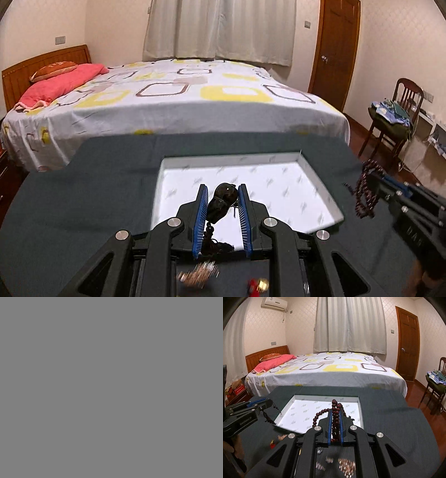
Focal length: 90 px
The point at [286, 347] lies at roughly 1.865 m from the camera.
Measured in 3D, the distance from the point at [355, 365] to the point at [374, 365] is 0.211 m.
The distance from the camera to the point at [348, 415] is 0.320 m.
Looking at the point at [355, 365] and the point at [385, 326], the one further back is the point at [385, 326].
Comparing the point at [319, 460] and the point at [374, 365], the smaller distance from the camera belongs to the point at [319, 460].
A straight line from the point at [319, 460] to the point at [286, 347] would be 2.543 m long.
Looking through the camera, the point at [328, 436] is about 0.068 m away.
